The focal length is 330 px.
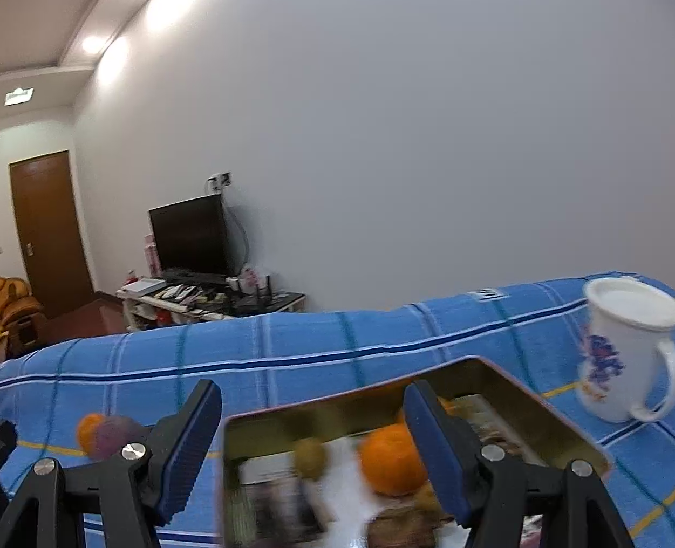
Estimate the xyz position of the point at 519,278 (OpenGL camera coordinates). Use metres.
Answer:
(0.651, -0.006, -1.059)

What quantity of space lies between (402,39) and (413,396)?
1.334 metres

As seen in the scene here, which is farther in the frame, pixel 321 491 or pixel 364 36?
pixel 364 36

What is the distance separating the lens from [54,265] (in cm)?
302.4

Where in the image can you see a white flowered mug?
(627, 353)

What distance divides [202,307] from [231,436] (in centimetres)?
145.6

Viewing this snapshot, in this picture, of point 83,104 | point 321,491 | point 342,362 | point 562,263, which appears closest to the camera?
point 321,491

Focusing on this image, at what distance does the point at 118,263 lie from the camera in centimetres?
288.3

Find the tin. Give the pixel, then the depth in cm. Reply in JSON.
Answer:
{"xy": [571, 439], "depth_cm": 14.2}

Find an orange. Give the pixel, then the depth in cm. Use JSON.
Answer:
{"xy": [390, 459], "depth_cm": 16.8}

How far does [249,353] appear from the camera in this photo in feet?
0.909

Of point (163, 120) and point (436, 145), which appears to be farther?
point (163, 120)

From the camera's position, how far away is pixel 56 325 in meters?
2.776

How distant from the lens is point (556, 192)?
0.908m

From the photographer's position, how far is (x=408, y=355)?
0.274 meters

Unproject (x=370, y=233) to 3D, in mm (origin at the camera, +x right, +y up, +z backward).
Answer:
(137, 164, -1343)

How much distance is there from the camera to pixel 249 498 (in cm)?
13.8

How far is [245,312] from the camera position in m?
1.378

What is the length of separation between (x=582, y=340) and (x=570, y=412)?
3.71 inches

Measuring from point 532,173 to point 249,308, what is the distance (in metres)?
1.233
